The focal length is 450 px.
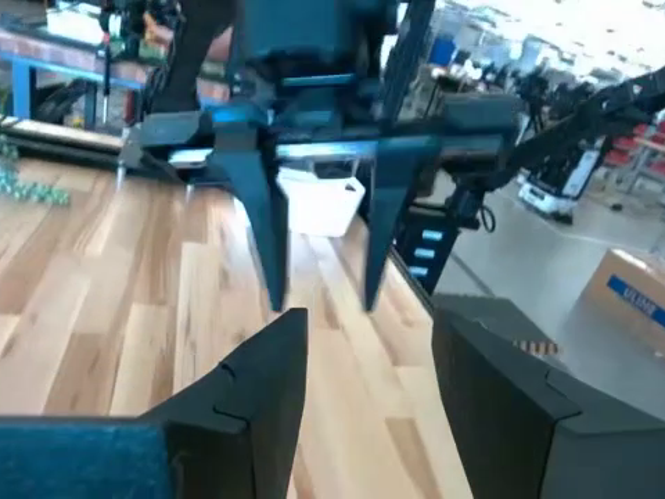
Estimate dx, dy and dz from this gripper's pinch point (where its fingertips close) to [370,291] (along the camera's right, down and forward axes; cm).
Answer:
(0.7, 0.0, 10.5)

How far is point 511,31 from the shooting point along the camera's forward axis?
4459 millimetres

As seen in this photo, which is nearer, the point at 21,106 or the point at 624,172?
the point at 21,106

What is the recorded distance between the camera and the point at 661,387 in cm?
253.6

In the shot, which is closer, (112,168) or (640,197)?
(112,168)

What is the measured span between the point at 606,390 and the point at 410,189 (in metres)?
2.692

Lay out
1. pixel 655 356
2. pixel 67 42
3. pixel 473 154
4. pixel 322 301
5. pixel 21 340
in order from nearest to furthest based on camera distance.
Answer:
pixel 473 154 → pixel 21 340 → pixel 322 301 → pixel 67 42 → pixel 655 356

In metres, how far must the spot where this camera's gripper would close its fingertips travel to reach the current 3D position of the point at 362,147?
0.123

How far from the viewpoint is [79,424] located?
36 millimetres

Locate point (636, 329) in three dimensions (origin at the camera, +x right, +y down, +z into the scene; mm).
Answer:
(2085, 546, 3023)

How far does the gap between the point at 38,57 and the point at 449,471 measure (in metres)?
1.809

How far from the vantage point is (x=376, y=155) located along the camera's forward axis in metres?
0.207

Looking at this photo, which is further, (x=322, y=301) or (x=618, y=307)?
(x=618, y=307)

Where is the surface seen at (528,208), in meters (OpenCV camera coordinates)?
(2.234, -0.465, 5.080)

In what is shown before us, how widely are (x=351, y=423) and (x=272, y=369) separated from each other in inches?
13.71

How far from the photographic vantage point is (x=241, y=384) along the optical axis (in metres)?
0.068

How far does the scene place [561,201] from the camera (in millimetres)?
4802

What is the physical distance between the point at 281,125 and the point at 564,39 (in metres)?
5.224

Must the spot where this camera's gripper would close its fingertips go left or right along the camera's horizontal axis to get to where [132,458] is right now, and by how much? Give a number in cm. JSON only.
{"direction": "left", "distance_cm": 2.7}

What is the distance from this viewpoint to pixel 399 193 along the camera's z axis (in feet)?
0.678

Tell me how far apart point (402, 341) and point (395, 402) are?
0.343ft

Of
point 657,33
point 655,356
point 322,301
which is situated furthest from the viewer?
point 657,33

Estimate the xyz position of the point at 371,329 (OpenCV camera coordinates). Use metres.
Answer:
(0.047, 0.095, 0.533)

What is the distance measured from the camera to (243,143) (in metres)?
0.213

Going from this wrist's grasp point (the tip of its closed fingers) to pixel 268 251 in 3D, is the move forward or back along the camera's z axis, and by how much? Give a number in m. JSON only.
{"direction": "forward", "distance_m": 0.110}

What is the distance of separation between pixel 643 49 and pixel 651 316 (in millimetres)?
2937

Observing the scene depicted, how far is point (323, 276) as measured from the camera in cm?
61.2
